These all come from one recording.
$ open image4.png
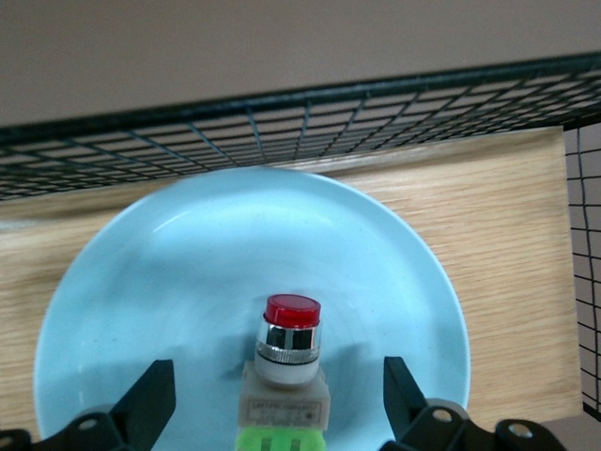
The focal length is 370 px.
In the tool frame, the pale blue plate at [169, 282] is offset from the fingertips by 5.1 cm left, 3.8 cm up and 0.4 cm forward.
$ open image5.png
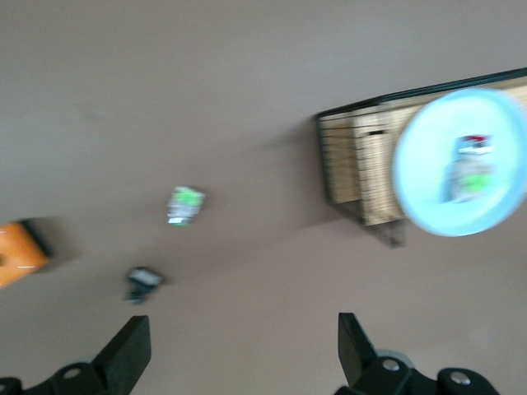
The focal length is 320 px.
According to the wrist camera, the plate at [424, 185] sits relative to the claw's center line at 6.1 cm up.
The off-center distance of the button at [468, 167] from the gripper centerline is 26.5 cm right.
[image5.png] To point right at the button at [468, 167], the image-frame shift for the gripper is up.
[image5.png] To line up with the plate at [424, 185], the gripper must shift right.
